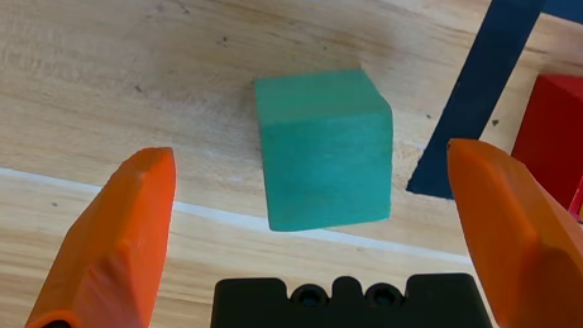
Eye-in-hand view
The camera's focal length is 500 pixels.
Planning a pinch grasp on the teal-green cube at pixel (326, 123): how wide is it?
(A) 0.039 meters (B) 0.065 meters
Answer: A
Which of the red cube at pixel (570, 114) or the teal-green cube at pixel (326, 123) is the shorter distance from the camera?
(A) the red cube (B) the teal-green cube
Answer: B
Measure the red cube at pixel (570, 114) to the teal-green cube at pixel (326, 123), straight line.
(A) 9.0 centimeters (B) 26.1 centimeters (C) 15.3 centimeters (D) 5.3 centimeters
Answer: A
